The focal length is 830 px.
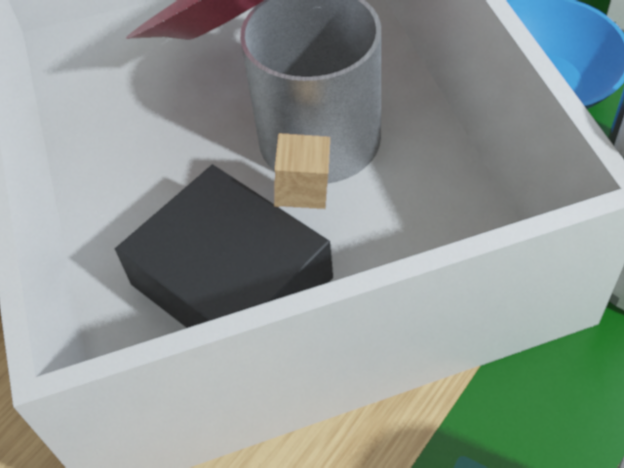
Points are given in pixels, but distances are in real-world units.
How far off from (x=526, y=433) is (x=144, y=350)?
0.714 feet

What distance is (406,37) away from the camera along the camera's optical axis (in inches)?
25.04

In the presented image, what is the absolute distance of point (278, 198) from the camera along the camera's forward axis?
1.610 feet

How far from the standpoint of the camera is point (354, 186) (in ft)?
1.817

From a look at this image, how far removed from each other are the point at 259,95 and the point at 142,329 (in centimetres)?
15.8

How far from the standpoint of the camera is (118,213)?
1.817 ft

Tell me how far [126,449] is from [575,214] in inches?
9.63

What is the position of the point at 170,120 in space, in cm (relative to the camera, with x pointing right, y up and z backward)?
(-10.1, 8.1, -60.0)

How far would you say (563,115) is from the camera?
0.428 m

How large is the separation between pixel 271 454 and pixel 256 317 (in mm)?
121

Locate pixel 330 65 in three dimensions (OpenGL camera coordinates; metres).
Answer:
(0.013, 0.117, -0.580)

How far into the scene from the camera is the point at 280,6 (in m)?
0.533

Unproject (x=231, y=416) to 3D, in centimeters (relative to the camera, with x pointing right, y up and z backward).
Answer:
(-4.0, -9.2, -42.1)

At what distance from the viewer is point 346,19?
0.539m

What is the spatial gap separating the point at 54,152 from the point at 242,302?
0.705 feet

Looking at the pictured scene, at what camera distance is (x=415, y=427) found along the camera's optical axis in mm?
456

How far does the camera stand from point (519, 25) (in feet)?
1.522
